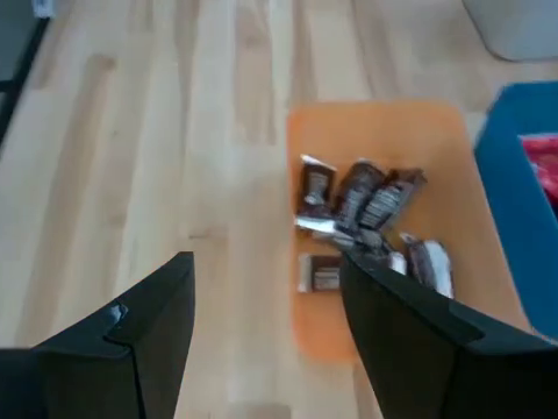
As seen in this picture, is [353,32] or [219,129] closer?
[219,129]

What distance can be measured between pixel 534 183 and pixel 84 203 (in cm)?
34.6

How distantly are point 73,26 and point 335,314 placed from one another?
1.488ft

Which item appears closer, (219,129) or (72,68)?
(219,129)

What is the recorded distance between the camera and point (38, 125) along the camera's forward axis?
366mm

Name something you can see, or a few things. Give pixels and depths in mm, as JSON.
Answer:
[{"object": "orange rectangular plastic bin", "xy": [320, 338], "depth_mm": 273}]

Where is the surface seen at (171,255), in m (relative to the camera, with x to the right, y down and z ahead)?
(-0.088, 0.037, 0.301)

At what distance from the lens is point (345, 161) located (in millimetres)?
342

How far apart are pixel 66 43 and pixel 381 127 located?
37.9 cm

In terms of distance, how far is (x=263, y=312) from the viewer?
28.1 cm

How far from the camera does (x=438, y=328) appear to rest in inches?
2.66

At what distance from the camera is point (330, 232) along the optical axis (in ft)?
0.973

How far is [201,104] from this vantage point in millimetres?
380

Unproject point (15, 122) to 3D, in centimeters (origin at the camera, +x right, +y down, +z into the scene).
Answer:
(-27.5, -9.1, 36.7)

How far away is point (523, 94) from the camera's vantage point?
1.013 ft

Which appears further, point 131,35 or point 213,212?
point 131,35

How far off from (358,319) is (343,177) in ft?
0.795

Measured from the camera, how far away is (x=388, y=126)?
0.311m
